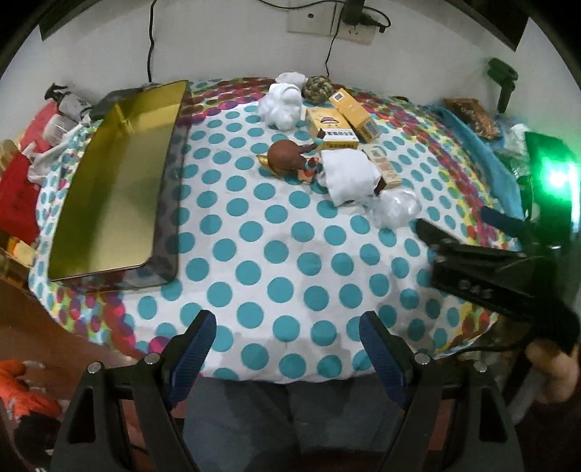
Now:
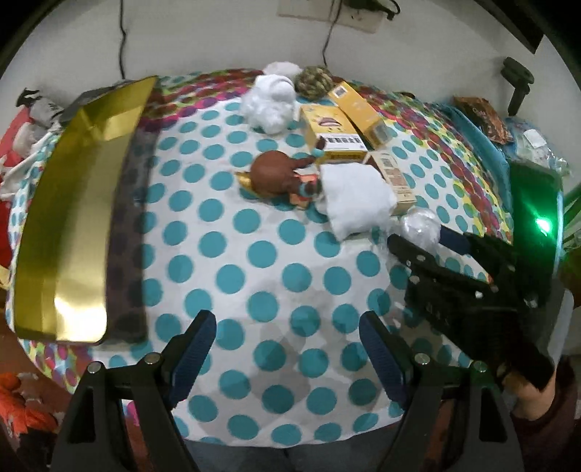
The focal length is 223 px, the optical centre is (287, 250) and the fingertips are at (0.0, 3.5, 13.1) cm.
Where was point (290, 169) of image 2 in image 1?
[298, 153]
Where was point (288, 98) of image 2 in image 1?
[296, 102]
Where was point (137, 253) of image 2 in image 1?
[174, 214]
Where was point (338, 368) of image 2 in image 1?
[337, 304]
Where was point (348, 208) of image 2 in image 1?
[342, 181]
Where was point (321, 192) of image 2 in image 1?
[322, 170]
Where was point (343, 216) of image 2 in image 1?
[338, 186]
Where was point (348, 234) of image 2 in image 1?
[343, 201]
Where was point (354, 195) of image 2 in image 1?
[347, 171]
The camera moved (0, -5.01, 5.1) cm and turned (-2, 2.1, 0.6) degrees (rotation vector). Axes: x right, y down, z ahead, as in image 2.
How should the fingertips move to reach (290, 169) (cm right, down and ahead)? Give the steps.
Match in image 1: (298, 153)
Lens distortion: too large to triangulate
Depth by eye: about 17.7 cm
Right of the camera: about 0.3 cm
Down from the camera: about -6.7 cm
From the fingertips = (right, down, depth) - fingertips = (0.3, -6.7, 17.7) - (0.0, 3.5, 13.1) = (0.3, -10.2, 4.6) cm
Between the fingers? no
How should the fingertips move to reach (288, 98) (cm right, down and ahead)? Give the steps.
Match in image 1: (296, 102)
Lens distortion: too large to triangulate
Depth by eye: about 24.0 cm
Right of the camera: about 0.1 cm
Down from the camera: about -19.7 cm
From the fingertips = (right, down, depth) - fingertips = (0.1, -19.7, 24.0) - (0.0, 3.5, 13.1) = (0.1, -23.2, 10.9) cm
Between the fingers? no
